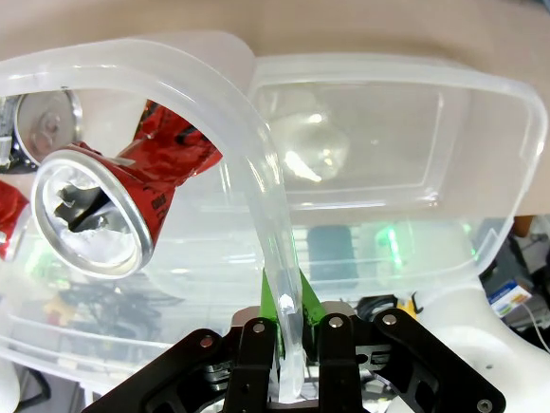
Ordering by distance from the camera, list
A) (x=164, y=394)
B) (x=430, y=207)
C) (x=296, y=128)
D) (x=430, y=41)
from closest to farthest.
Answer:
(x=164, y=394)
(x=430, y=41)
(x=296, y=128)
(x=430, y=207)

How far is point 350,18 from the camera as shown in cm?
24.1

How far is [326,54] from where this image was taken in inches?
10.29

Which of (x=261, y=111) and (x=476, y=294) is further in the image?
(x=476, y=294)

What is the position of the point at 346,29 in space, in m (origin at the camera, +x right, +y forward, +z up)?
(0.057, 0.247, 0.141)

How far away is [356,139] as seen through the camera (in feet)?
1.032

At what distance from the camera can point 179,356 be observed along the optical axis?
0.316ft

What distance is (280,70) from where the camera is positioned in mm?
262

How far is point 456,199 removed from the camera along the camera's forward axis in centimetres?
35.9

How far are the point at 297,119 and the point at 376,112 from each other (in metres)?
0.073

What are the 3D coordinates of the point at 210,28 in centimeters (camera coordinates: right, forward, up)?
(-5.2, 24.7, 14.3)

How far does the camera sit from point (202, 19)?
0.242 meters

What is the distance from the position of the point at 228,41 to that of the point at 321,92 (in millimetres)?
91

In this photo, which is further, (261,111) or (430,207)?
(430,207)

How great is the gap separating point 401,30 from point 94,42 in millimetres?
262

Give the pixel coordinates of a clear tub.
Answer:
(252, 155)

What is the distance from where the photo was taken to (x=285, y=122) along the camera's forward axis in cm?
30.4

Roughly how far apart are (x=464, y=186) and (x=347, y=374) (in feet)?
1.092

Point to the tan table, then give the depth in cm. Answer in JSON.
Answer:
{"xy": [262, 12], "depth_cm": 24.0}

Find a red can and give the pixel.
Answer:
(110, 206)
